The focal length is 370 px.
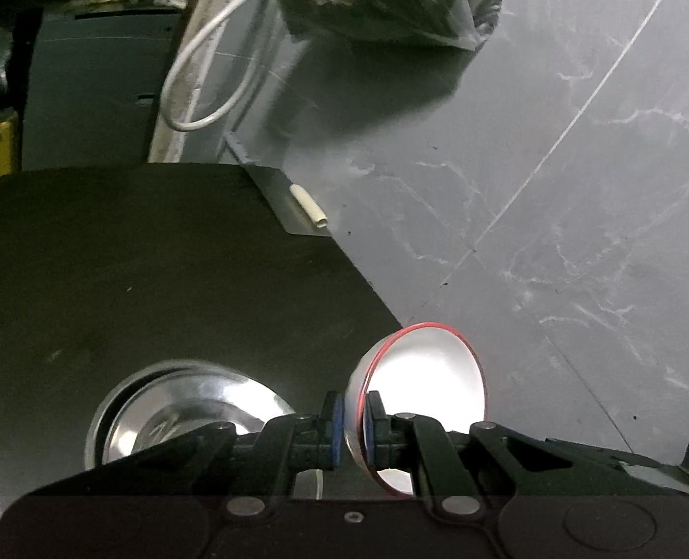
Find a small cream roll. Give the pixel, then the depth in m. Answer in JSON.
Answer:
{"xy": [308, 205], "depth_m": 0.570}

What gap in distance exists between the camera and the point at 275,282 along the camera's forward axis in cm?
43.6

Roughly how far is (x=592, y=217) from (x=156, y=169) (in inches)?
22.45

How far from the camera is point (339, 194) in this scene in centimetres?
55.2

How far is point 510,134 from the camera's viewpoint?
0.356 meters

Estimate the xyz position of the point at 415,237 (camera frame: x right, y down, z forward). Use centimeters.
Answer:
(9.0, -5.5, 46.5)

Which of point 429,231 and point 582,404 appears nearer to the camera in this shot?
point 582,404

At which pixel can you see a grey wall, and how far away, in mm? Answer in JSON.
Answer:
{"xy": [546, 170], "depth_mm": 334}

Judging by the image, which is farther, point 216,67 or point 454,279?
point 216,67

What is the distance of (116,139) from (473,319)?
1.146 m

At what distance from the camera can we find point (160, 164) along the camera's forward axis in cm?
49.8

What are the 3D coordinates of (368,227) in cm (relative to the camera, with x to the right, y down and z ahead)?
(3.3, -7.4, 52.0)

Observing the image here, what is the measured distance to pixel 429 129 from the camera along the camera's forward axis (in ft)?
1.402

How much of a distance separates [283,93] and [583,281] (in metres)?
0.586

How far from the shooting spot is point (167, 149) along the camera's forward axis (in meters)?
0.756

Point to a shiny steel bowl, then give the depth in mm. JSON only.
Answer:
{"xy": [188, 415], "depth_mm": 255}

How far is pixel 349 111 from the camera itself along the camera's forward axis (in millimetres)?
518

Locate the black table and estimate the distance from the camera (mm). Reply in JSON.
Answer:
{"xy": [153, 268], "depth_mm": 361}

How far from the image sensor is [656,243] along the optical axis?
0.257 metres

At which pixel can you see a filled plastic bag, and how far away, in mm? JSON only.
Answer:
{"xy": [389, 4], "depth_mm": 309}

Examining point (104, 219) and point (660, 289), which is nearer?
point (660, 289)

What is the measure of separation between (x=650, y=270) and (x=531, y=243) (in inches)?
5.36
